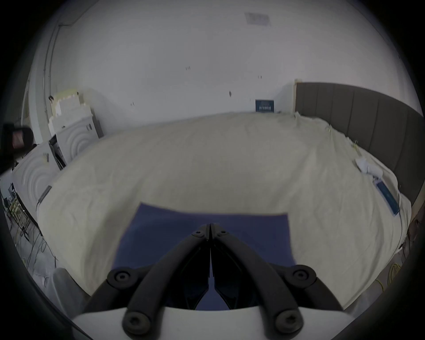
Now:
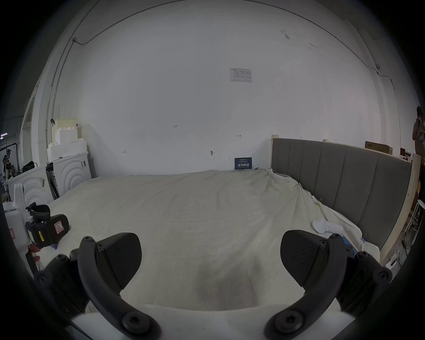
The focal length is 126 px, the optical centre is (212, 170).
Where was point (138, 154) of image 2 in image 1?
[147, 103]
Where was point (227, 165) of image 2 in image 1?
[248, 107]
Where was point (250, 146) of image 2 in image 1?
[272, 89]
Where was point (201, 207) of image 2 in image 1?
[229, 137]
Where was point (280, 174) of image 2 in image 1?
[307, 116]
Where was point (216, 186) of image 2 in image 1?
[240, 122]
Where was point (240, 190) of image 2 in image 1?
[269, 125]
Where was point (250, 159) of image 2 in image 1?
[272, 102]
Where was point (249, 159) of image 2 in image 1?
[271, 102]
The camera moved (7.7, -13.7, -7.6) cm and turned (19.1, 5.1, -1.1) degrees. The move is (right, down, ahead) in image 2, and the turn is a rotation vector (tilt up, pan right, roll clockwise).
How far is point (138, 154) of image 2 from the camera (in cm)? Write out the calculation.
In image 1: (147, 103)
Lens distortion: too large to triangulate
Estimated depth: about 119.1 cm
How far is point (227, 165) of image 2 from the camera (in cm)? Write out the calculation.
In image 1: (248, 107)
Lens distortion: too large to triangulate
Estimated depth: about 123.2 cm
